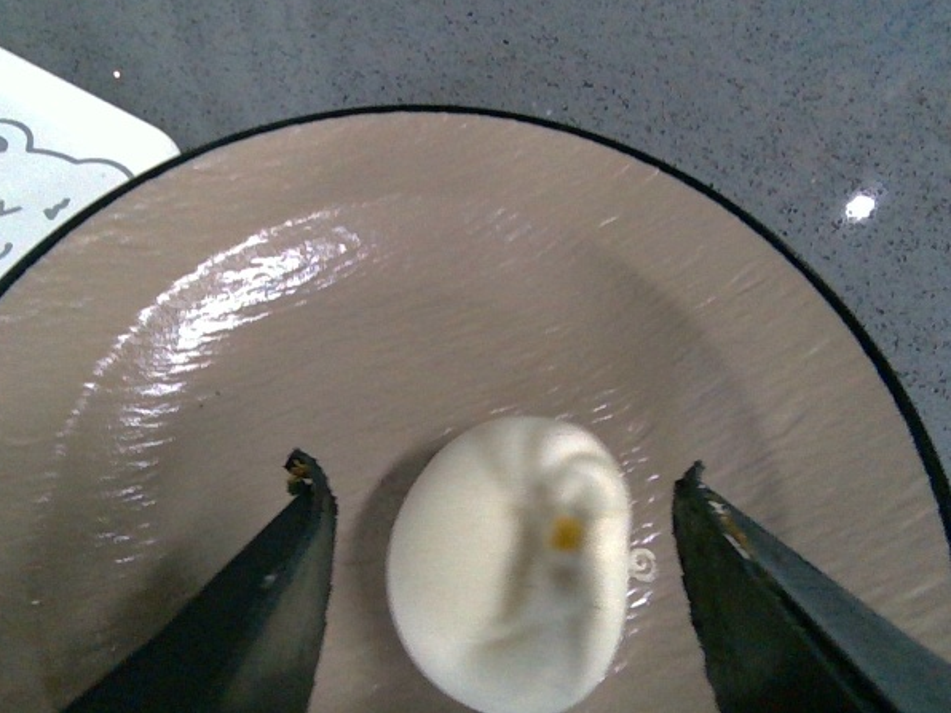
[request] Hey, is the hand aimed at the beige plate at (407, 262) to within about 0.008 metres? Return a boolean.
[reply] False
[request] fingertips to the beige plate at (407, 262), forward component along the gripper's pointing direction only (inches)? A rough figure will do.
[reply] The remaining forward travel before the fingers are even with the beige plate at (407, 262) is 4 inches.
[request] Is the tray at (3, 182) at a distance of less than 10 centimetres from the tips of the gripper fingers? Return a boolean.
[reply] False
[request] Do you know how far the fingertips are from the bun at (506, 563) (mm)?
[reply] From the end effector fingertips to the bun at (506, 563) it is 19 millimetres.
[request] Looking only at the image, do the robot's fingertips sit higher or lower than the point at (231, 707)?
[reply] In the image, the robot's fingertips appear higher than the point at (231, 707).
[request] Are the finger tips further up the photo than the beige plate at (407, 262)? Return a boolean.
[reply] False.
